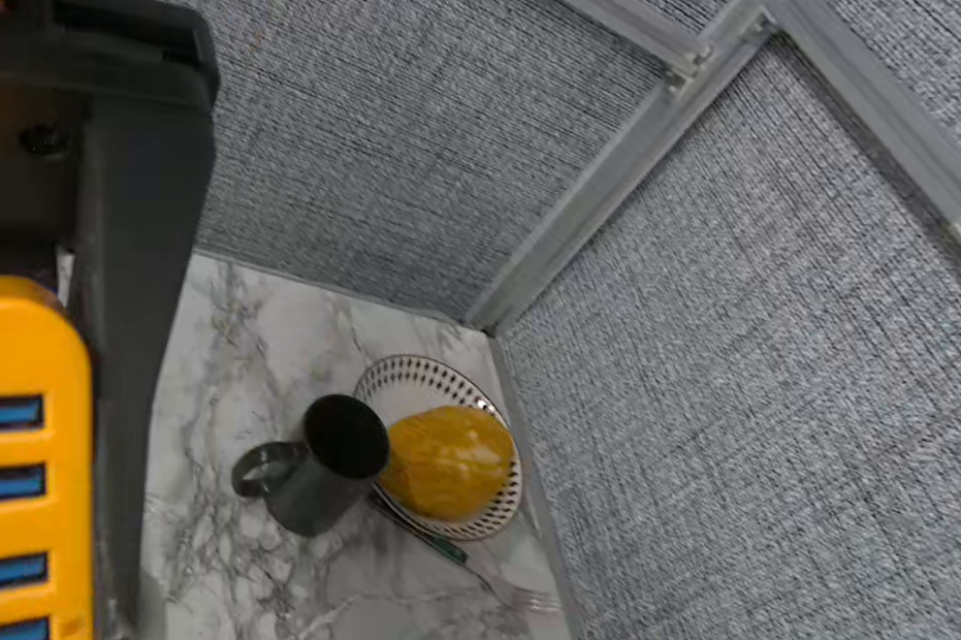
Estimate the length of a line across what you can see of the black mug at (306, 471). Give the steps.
Physical size: about 12.0 cm
Edges: (268, 510), (370, 408)
Size in pixels = sqrt((370 - 268)^2 + (510 - 408)^2) = 144 px
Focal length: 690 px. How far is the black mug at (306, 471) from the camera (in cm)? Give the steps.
Distance = focal length * physical size / size in pixels = 690 * 12.0 / 144 = 57.5 cm
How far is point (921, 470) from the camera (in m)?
0.519
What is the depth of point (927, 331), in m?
0.531
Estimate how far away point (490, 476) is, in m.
0.678
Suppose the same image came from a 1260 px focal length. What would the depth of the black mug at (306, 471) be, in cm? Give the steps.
Distance = focal length * physical size / size in pixels = 1260 * 12.0 / 144 = 105.0 cm
